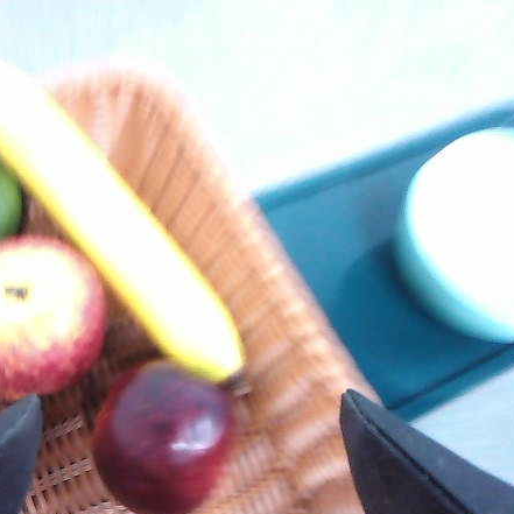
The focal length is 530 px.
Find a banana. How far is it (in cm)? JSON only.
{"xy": [27, 128], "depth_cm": 25.2}
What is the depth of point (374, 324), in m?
0.313
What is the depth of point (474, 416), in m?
0.296
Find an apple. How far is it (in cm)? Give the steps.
Position in the image: (25, 309)
Opposite edges: (8, 239), (40, 393)
Apparent size = √((40 − 8)² + (393 − 239)²) = 157 px
Real size ≈ 6.9 cm
Distance = focal length × real size ÷ apparent size = 530 × 6.9 ÷ 157 = 23.3 cm
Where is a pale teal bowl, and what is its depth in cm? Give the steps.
Position in the image: (478, 224)
Opposite edges: (476, 133), (476, 336)
Apparent size = 336 − 133 = 203 px
Real size ≈ 12.2 cm
Distance = focal length × real size ÷ apparent size = 530 × 12.2 ÷ 203 = 31.9 cm
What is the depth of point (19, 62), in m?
0.390
